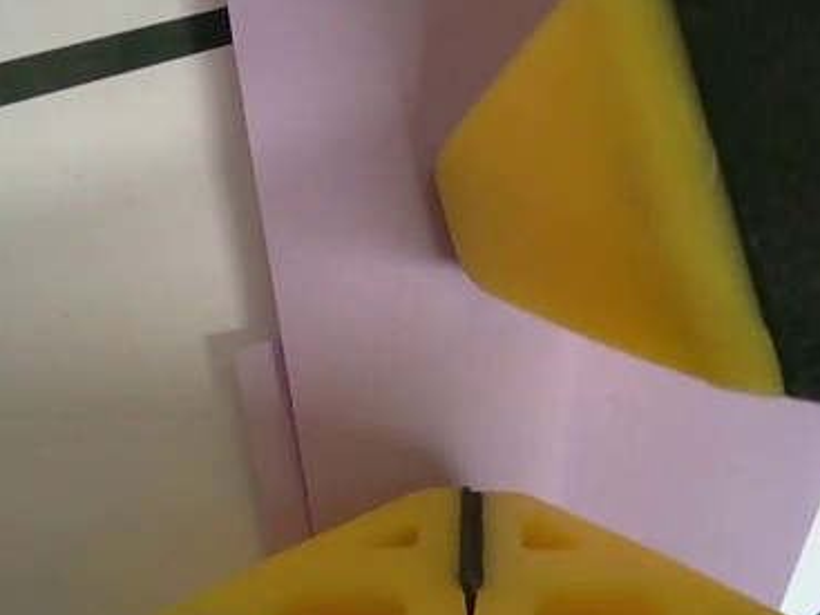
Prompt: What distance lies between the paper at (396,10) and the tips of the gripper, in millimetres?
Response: 59

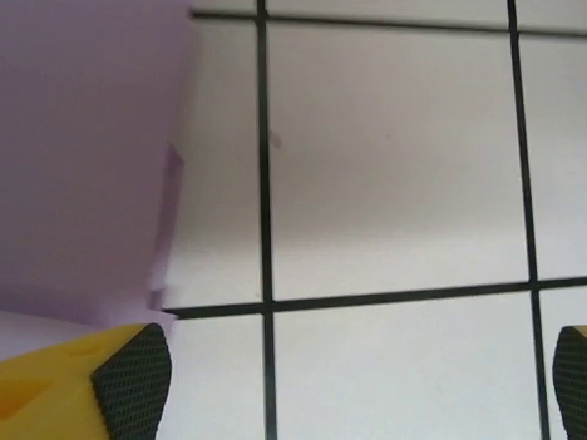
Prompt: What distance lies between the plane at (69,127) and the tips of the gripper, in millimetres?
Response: 121

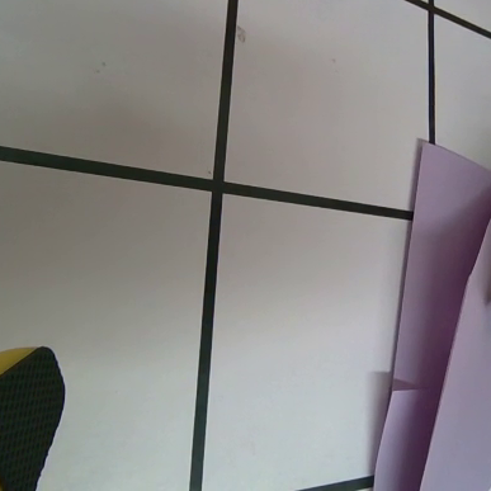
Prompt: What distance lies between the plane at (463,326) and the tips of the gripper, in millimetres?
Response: 145

